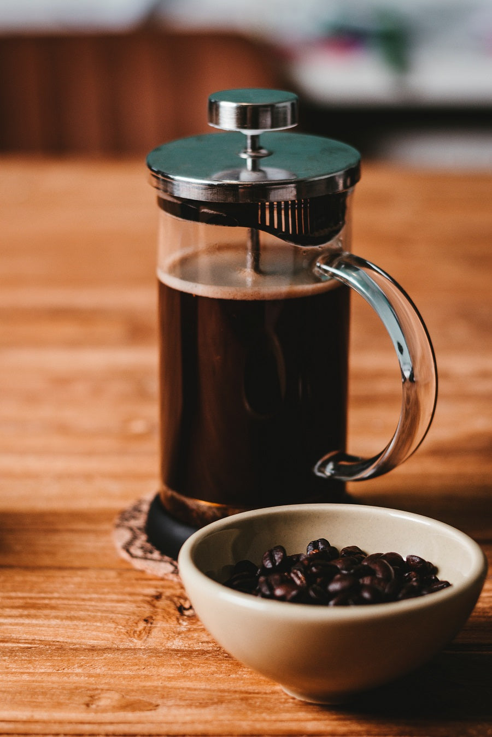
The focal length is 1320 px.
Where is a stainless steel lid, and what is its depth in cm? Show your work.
Location: (251, 155)
Edge pixels: (147, 157), (358, 154)
Size in pixels = sqrt((358 - 147)^2 + (157 - 154)^2) = 211 px
Physical size ≈ 8.4 cm
Distance from the camera = focal length * physical size / size in pixels = 1320 * 8.4 / 211 = 52.5 cm
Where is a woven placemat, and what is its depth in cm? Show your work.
Location: (140, 542)
Edge pixels: (124, 509), (162, 578)
Size in pixels = sqrt((162 - 124)^2 + (578 - 509)^2) = 79 px
Physical size ≈ 3.4 cm
Distance from the camera = focal length * physical size / size in pixels = 1320 * 3.4 / 79 = 56.8 cm
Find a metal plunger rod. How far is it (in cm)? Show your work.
Location: (253, 251)
Edge pixels: (253, 228), (255, 272)
Size in pixels = sqrt((255 - 253)^2 + (272 - 228)^2) = 44 px
Physical size ≈ 1.8 cm
Distance from the camera = focal length * physical size / size in pixels = 1320 * 1.8 / 44 = 54.0 cm
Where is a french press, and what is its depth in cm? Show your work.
Location: (265, 318)
Edge pixels: (261, 89), (268, 506)
Size in pixels = sqrt((268 - 261)^2 + (506 - 89)^2) = 417 px
Physical size ≈ 17.0 cm
Distance from the camera = focal length * physical size / size in pixels = 1320 * 17.0 / 417 = 53.8 cm
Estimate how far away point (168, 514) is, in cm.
57.0
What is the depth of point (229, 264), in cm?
54.0
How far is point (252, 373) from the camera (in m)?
0.533
